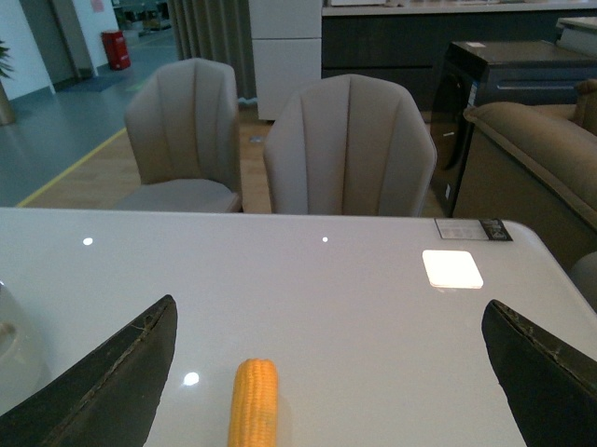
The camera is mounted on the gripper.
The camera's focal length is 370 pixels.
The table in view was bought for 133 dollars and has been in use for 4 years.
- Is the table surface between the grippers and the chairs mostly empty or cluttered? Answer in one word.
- Empty
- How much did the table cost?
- 133 dollars
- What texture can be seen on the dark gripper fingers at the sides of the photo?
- They are covered in fine parallel ridges.
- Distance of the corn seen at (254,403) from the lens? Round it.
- 15 inches
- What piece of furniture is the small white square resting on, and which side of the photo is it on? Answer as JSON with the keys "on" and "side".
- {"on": "table", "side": "right"}
